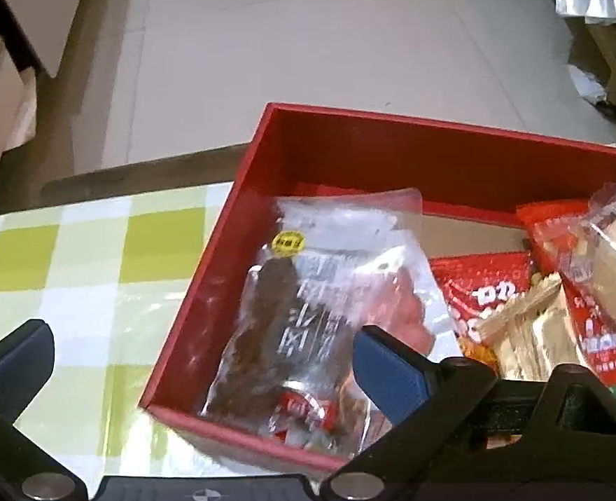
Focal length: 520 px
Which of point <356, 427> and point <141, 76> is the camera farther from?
The farther one is point <141, 76>.
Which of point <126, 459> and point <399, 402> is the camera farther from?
The farther one is point <126, 459>.
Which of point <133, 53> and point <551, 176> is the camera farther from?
The farther one is point <133, 53>.
